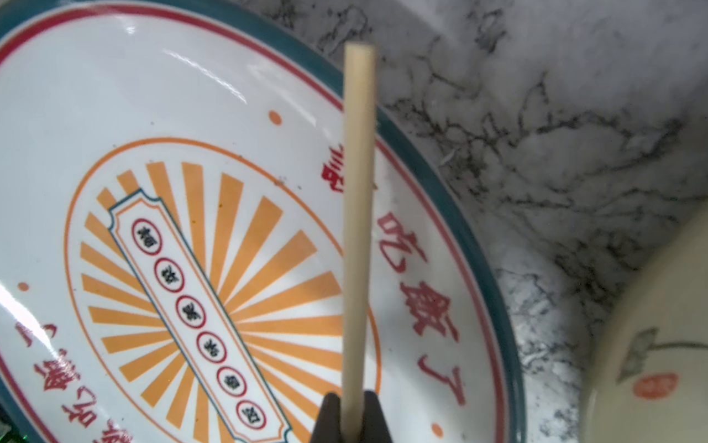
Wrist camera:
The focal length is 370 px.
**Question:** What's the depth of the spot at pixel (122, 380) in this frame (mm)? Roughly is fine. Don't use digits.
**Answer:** One hundred fifty-five millimetres.

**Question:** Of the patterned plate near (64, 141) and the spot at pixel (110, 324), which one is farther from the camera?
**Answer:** The spot at pixel (110, 324).

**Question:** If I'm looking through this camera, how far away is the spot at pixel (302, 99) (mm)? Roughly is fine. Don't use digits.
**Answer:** Eighty-two millimetres.

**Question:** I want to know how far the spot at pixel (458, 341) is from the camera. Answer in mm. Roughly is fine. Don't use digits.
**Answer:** Eighty-eight millimetres.

